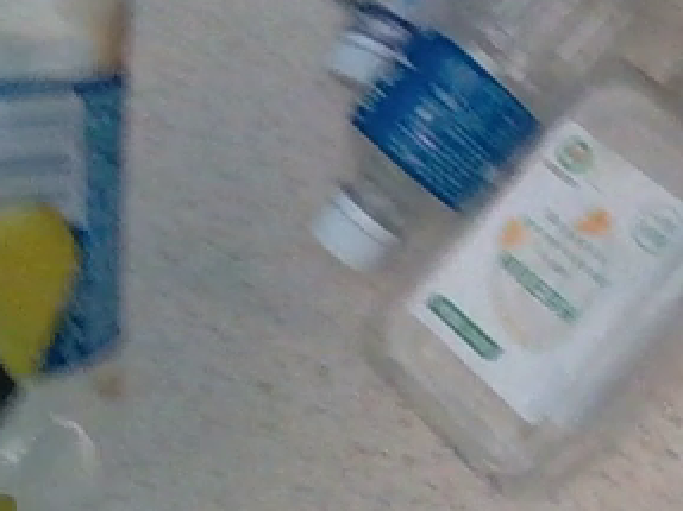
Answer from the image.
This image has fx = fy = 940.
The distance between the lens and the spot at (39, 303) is 22 cm.
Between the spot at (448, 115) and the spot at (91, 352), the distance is 15 cm.
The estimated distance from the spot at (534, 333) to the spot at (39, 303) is 15 cm.
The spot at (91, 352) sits 24 cm from the camera.
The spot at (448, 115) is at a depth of 32 cm.
